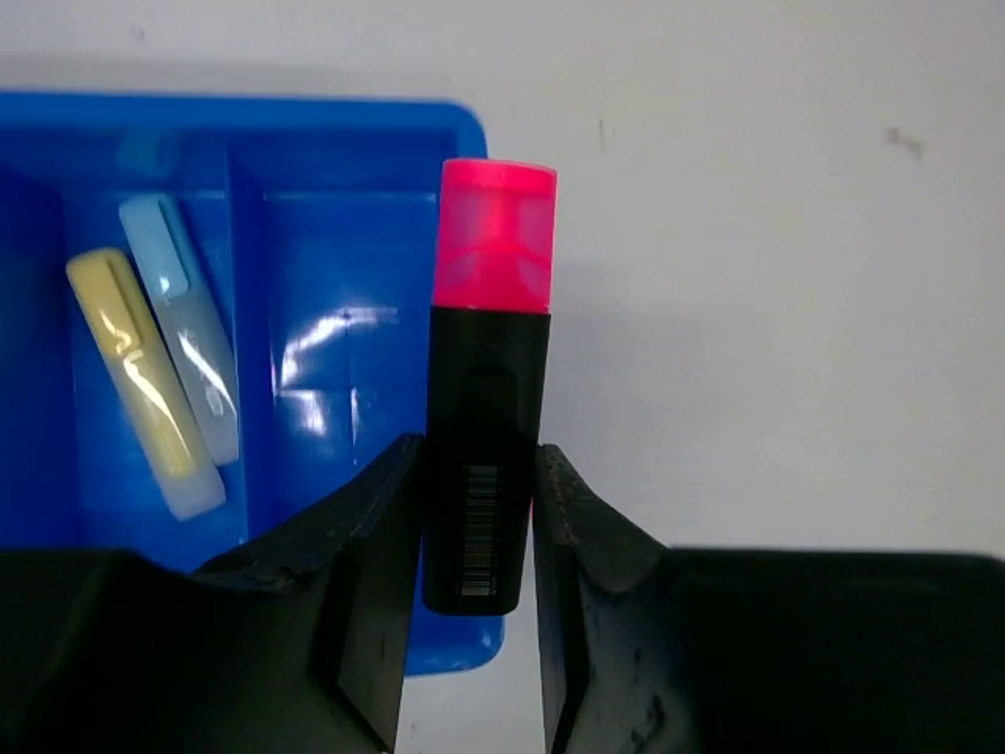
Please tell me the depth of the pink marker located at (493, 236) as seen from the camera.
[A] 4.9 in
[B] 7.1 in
[A]
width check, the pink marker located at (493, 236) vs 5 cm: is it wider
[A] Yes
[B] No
[B]
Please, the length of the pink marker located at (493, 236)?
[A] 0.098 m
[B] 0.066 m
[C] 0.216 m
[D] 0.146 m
[A]
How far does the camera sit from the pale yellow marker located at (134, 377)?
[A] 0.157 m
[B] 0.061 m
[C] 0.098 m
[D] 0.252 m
[D]
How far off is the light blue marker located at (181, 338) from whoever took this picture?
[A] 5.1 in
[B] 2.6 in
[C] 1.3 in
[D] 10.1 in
[D]
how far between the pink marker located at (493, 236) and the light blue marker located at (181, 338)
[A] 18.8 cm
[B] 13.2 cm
[A]
